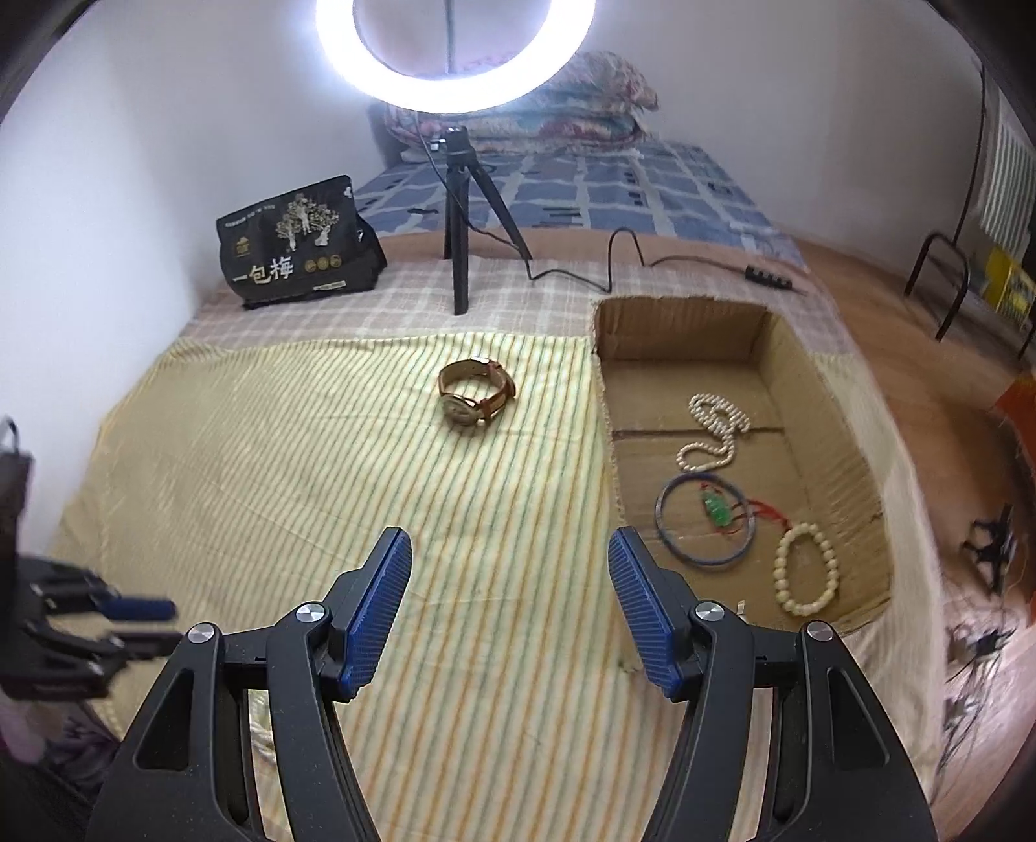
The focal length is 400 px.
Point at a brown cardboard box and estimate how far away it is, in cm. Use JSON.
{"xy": [664, 352], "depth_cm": 31.8}
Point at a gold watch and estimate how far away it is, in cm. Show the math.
Location: (461, 410)
Edge pixels: (439, 395), (515, 386)
Size in the image = sqrt((515 - 439)^2 + (395 - 386)^2) = 77 px
Real size ≈ 5.9 cm
Depth = focal length * real size / size in the image = 400 * 5.9 / 77 = 30.6 cm
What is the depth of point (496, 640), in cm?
20.7
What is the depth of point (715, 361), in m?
0.318
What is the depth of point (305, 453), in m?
0.302
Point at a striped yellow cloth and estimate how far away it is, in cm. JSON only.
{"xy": [243, 478], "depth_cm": 29.0}
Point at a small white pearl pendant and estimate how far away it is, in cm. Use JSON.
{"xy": [800, 530], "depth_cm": 21.0}
